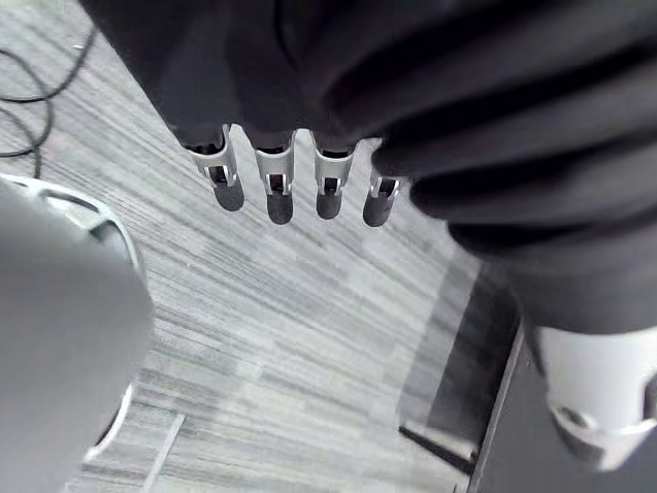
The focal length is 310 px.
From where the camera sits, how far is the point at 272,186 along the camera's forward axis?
6.76 inches

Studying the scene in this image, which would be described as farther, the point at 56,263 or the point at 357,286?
the point at 357,286

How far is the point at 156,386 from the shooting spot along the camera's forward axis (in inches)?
22.46

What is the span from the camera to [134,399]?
0.55 meters

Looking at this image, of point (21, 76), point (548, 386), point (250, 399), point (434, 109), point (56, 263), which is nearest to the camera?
point (434, 109)

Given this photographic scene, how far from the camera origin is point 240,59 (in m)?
0.07

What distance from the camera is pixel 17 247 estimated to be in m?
0.07

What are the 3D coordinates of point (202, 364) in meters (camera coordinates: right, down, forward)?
(-0.247, 0.233, 0.614)

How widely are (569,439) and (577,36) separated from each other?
143 millimetres

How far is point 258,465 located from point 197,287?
0.42 meters

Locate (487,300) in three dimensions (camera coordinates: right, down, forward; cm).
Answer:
(58.2, 19.9, 112.1)

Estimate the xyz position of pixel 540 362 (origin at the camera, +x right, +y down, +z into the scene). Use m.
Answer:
(0.071, 0.039, 0.101)

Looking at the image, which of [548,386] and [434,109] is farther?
[548,386]

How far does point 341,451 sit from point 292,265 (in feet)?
1.66

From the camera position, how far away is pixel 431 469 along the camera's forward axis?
3.196 feet

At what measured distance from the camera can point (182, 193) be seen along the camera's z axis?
60.0 cm

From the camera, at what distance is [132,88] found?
562 millimetres

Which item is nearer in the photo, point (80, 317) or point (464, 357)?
point (80, 317)

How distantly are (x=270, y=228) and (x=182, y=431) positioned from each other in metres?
0.43

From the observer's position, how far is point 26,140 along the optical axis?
19.14 inches

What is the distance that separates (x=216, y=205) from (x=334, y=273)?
319 mm

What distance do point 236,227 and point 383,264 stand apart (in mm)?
412

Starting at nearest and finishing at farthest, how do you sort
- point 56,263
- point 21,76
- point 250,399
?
point 56,263, point 21,76, point 250,399
